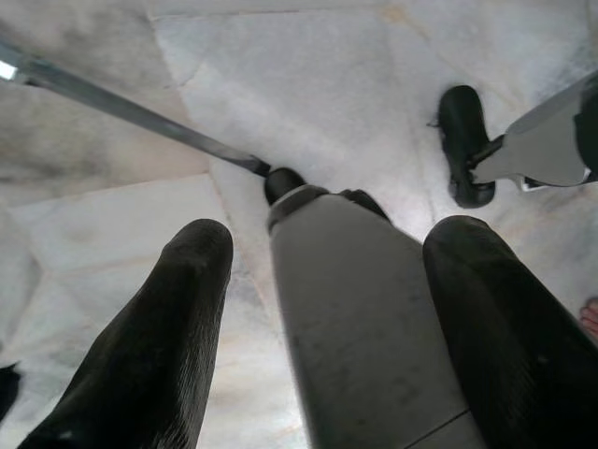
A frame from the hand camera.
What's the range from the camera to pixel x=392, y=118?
22.7 in from the camera.

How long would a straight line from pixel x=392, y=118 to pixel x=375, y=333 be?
The distance is about 21.0 in.

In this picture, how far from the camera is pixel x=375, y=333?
Maybe 3.8 in.

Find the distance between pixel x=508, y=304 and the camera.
Around 2.6 in.

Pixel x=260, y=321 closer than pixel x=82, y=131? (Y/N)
N

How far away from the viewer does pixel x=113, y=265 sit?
Depth: 23.3 in.

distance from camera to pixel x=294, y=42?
Its depth is about 21.1 in.

